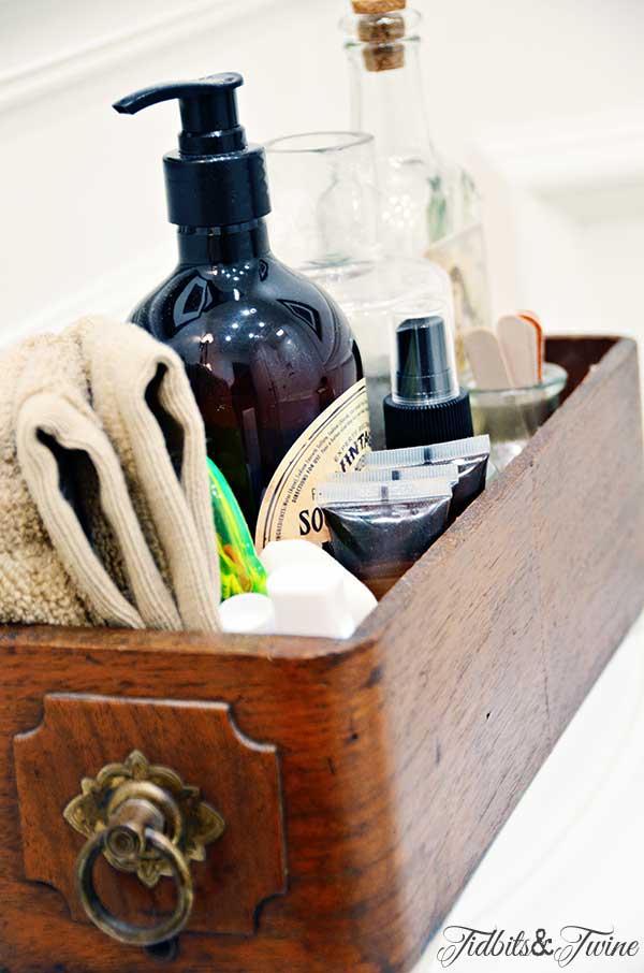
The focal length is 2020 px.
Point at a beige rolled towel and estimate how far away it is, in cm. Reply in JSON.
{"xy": [157, 456], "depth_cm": 62.9}
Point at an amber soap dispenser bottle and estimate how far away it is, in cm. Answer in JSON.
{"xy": [246, 311], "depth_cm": 70.4}
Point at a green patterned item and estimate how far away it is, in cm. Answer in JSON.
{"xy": [234, 541], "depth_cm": 68.5}
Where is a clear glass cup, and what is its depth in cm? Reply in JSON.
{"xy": [348, 246], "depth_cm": 82.4}
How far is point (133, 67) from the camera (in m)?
0.943
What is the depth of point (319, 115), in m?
1.136
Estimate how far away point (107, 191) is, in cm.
93.9
